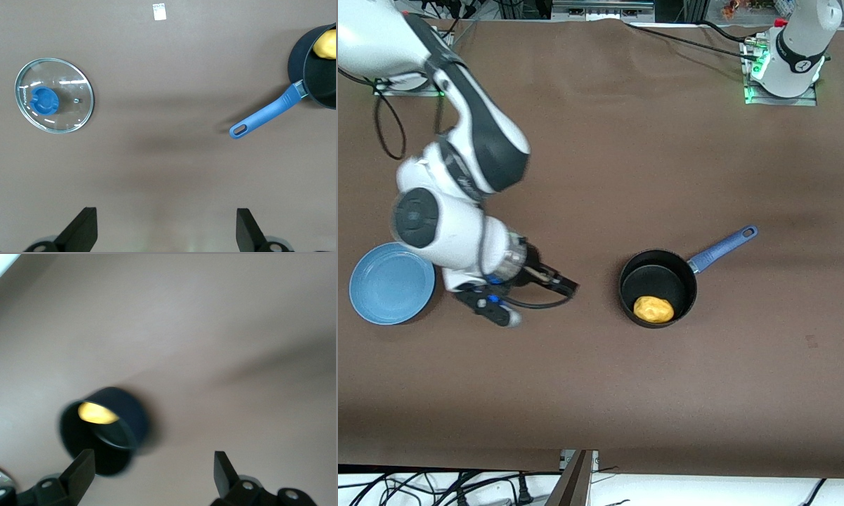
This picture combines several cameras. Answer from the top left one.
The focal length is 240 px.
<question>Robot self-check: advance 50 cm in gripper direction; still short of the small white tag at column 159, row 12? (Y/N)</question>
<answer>N.</answer>
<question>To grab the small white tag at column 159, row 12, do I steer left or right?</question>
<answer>Left.</answer>
